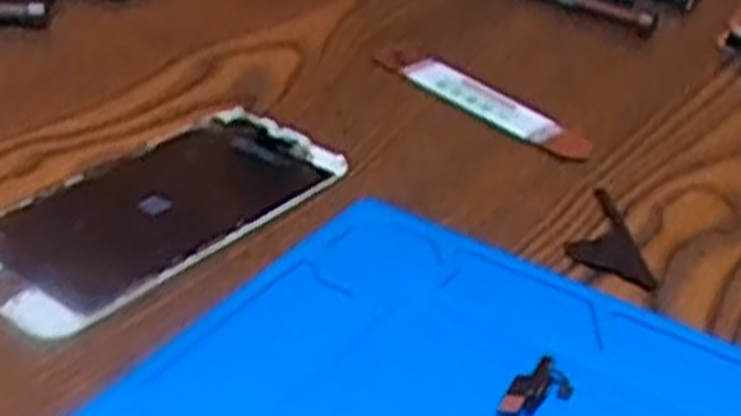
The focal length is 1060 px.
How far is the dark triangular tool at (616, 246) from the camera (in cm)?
37.1
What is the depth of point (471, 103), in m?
0.442
